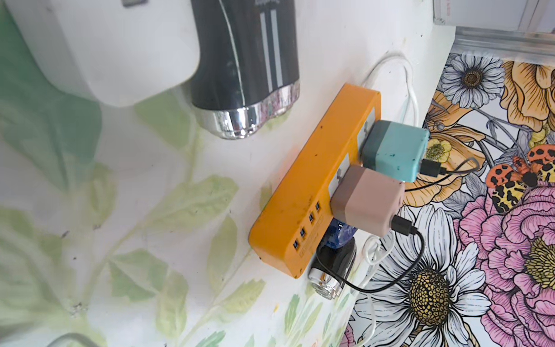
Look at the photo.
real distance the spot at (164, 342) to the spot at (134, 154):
10.8 centimeters.
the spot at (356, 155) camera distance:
25.2 centimeters.
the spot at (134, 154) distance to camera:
12.9 centimeters.
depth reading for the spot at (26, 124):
9.9 centimeters.
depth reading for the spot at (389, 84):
37.1 centimeters.
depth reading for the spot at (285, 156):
22.4 centimeters.
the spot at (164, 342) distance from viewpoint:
17.3 centimeters.
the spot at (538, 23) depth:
37.7 centimeters.
